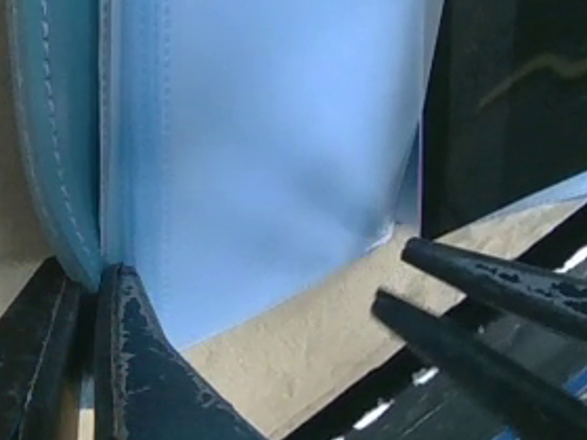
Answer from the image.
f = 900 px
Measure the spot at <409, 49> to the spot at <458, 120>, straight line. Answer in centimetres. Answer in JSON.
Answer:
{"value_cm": 2.0}
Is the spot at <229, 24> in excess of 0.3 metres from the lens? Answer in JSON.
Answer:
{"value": false}
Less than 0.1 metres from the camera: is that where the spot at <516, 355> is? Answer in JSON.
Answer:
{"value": false}
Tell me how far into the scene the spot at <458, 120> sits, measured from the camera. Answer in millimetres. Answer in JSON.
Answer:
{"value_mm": 162}
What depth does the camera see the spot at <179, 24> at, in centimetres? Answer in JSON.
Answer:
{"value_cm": 11.6}
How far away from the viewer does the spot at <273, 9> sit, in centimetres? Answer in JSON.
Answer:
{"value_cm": 12.5}
